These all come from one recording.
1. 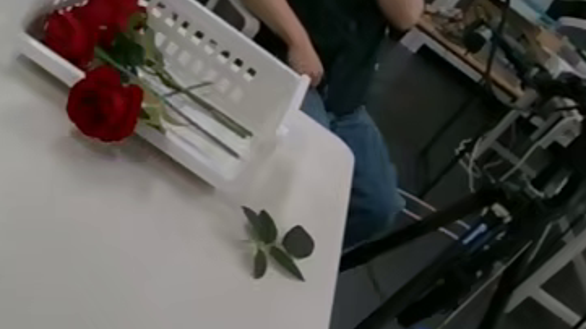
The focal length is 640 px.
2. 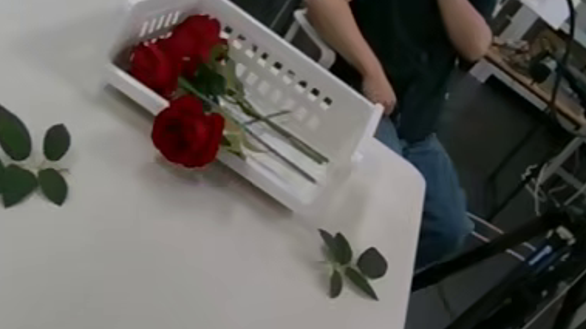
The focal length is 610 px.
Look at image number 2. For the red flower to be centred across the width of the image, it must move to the right.
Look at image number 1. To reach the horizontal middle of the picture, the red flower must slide right.
